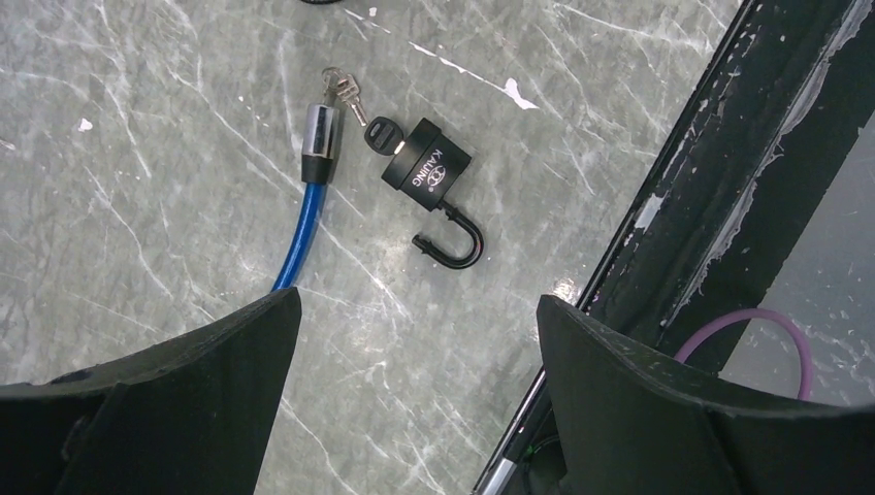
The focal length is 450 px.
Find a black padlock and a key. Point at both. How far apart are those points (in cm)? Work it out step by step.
Black padlock: at (429, 162), depth ~ 33.4 cm
Key: at (348, 87), depth ~ 35.7 cm
Difference across the image ~ 9.3 cm
Depth difference = 35.7 - 33.4 = 2.3 cm
Distance = sqrt(difference across the image**2 + depth difference**2) = sqrt(9.3**2 + 2.3**2) = 9.6 cm
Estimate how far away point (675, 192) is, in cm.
35.3
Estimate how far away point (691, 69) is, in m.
0.346
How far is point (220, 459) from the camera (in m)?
0.096
